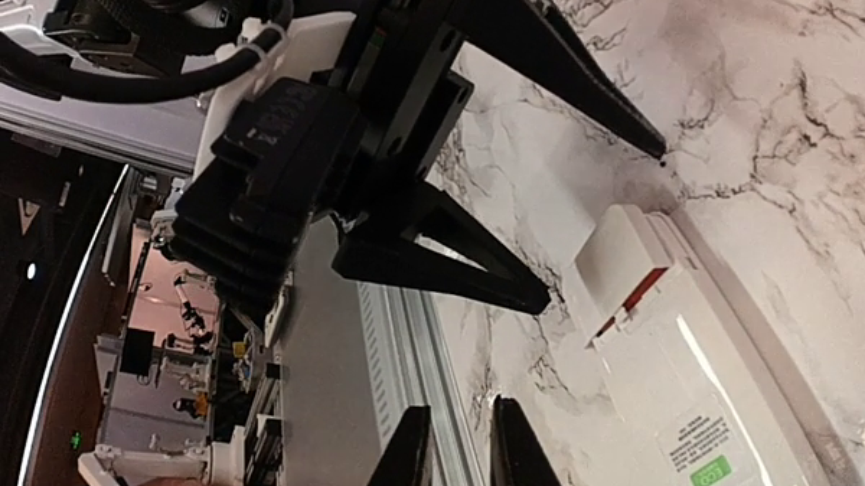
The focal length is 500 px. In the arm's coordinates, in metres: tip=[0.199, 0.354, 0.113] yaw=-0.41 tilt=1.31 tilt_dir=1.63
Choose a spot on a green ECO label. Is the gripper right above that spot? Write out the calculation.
Green ECO label: at (715, 470)
Where the gripper would land: (700, 410)
Gap right in the image ≈ 0.003 m
Gap up in the image ≈ -0.020 m
Image right, in the arm's axes = (cos(yaw), sin(yaw)) = (cos(-0.41), sin(-0.41)) = (0.917, -0.399)
Image up, in the arm's axes = (-sin(yaw), cos(yaw)) = (0.399, 0.917)
Move = gap right × image right + gap up × image up = 0.003 × (0.917, -0.399) + (-0.020) × (0.399, 0.917) = (-0.005, -0.020) m
New position = tip + move = (0.199, 0.354) + (-0.005, -0.020) = (0.194, 0.334) m
Length of the move = √((-0.005)² + (-0.020)²) = 0.021 m
Lined up (within 0.02 m)? 0.021 ≥ 0.02, so no
